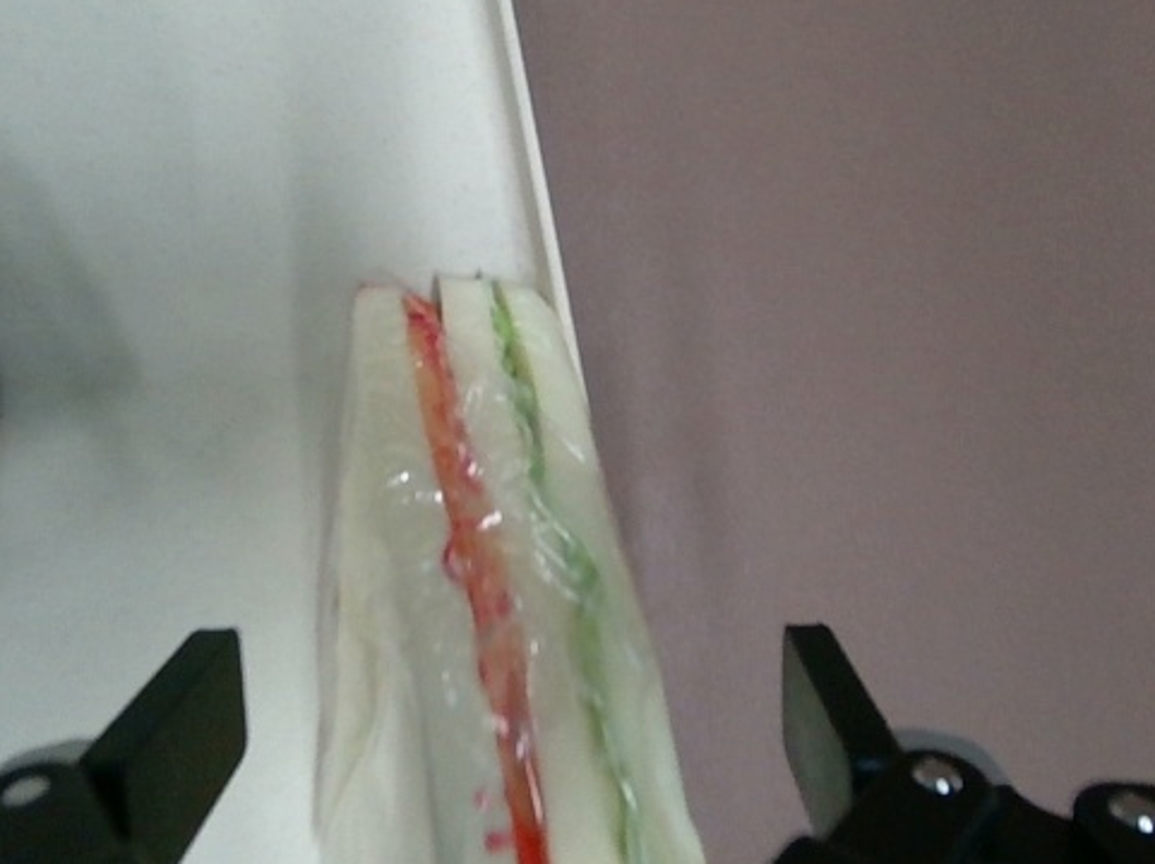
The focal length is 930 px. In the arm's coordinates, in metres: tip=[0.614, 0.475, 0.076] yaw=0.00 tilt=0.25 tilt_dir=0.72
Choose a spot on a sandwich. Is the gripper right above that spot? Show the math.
Sandwich: at (486, 632)
Going straight down, the gripper lands at: (496, 571)
Offset right in the image ≈ -0.003 m
Offset up in the image ≈ -0.012 m
Image right, in the arm's axes = (cos(yaw), sin(yaw)) = (cos(0.00), sin(0.00)) = (1.000, 0.000)
Image up, in the arm's axes = (-sin(yaw), cos(yaw)) = (0.000, 1.000)
Move = offset right × image right + offset up × image up = -0.003 × (1.000, 0.000) + (-0.012) × (0.000, 1.000) = (-0.003, -0.012) m
Target = tip + move = (0.614, 0.475) + (-0.003, -0.012) = (0.611, 0.463) m
Distance to move = √((-0.003)² + (-0.012)²) = 0.012 m
Lined up (within 0.02 m)? 0.012 < 0.02, so yes
